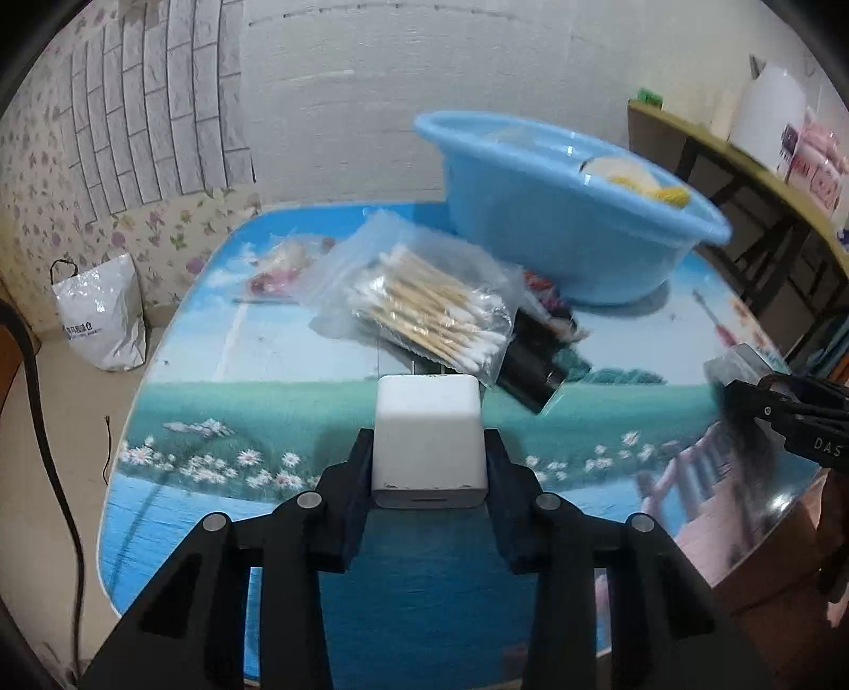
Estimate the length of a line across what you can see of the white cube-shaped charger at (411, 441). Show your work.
Physical span ≈ 3.7 cm
Edges: (373, 443), (483, 440)
Apparent span = √((483 - 373)² + (443 - 440)²) = 110 px
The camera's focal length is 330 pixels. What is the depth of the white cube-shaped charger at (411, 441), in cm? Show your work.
Distance from the camera = focal length × physical span / apparent span = 330 × 3.7 / 110 = 11.1 cm
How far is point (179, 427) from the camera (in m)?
0.13
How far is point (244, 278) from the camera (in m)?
0.21
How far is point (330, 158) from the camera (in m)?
0.61
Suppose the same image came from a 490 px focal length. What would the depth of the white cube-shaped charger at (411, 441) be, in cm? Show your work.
Distance from the camera = focal length × physical span / apparent span = 490 × 3.7 / 110 = 16.5 cm
